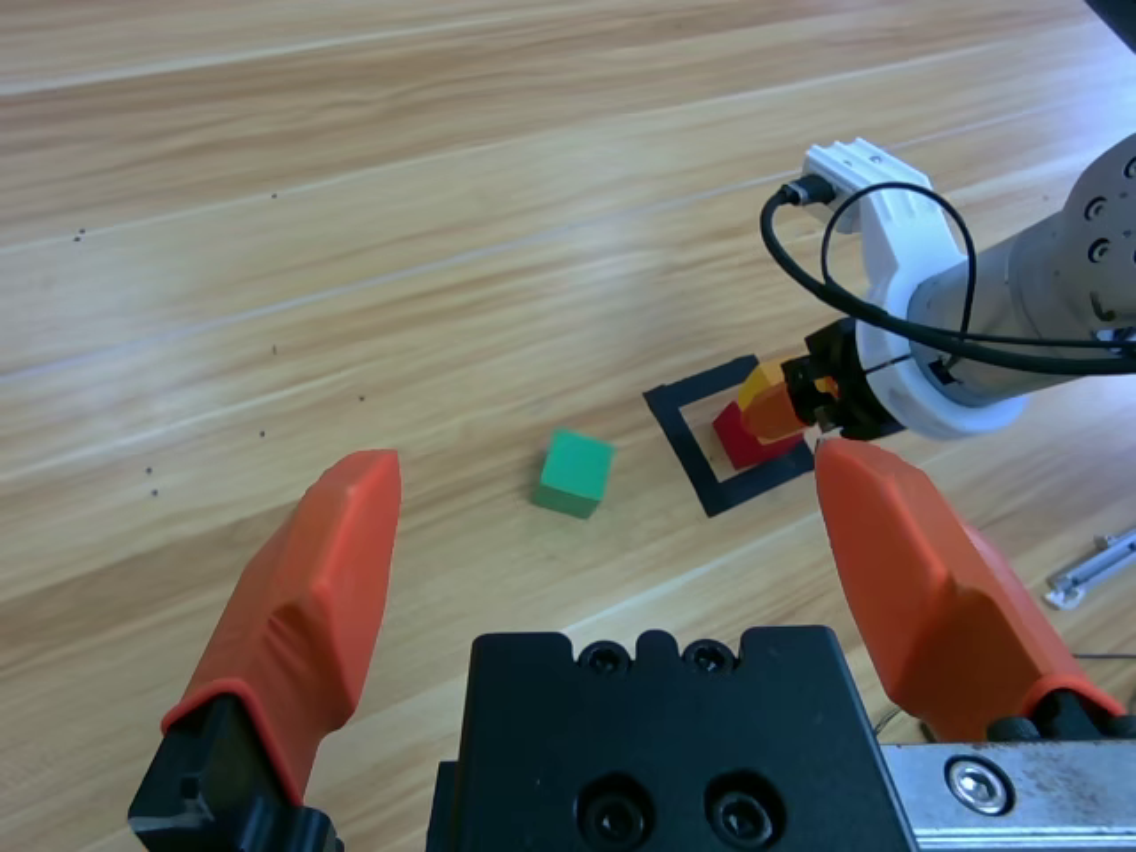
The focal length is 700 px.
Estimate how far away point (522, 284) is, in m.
0.54
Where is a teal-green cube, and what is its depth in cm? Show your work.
Position in the image: (577, 465)
Edges: (562, 512), (587, 436)
Apparent size = √((587 − 562)² + (512 − 436)²) = 80 px
Real size ≈ 5.3 cm
Distance = focal length × real size / apparent size = 700 × 5.3 / 80 = 46.4 cm
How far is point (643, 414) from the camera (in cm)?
51.1
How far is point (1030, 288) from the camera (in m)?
0.27
